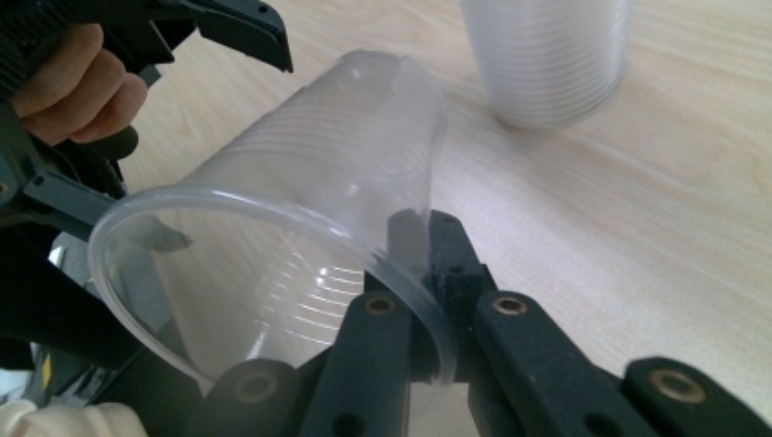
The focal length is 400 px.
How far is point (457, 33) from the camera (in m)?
0.26
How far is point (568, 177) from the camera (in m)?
0.18
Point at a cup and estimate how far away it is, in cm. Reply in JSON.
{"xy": [548, 42], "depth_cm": 16.2}
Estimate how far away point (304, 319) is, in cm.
15.5
